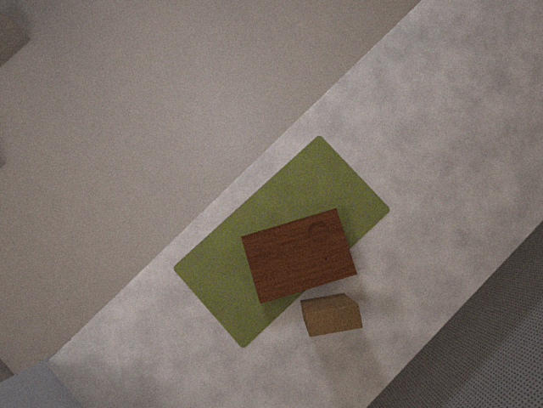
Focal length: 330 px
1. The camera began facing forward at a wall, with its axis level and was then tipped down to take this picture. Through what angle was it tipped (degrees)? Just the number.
85
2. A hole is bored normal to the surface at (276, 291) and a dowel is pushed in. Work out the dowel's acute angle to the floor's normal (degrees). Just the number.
0
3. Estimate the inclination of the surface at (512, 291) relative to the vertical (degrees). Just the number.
0
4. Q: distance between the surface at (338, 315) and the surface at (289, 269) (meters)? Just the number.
0.14
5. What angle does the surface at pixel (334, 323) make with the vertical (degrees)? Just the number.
90
